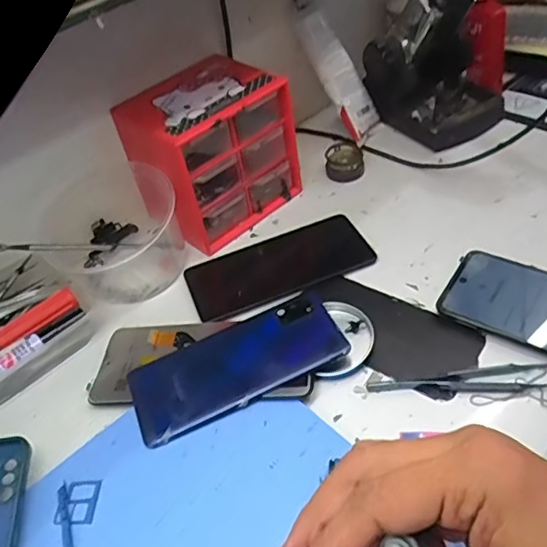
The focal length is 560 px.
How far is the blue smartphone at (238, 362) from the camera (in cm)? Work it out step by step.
Edge pixels: (135, 414), (332, 319)
Real size across the view ≈ 16.0 cm
Size in pixels = sqrt((332 - 135)^2 + (414 - 319)^2) = 219 px
Distance from the camera = focal length * real size / size in pixels = 560 * 16.0 / 219 = 40.9 cm
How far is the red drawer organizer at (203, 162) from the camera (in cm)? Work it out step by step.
Edge pixels: (175, 74), (272, 212)
Real size across the view ≈ 15.9 cm
Size in pixels = sqrt((272 - 175)^2 + (212 - 74)^2) = 169 px
Distance from the camera = focal length * real size / size in pixels = 560 * 15.9 / 169 = 52.7 cm
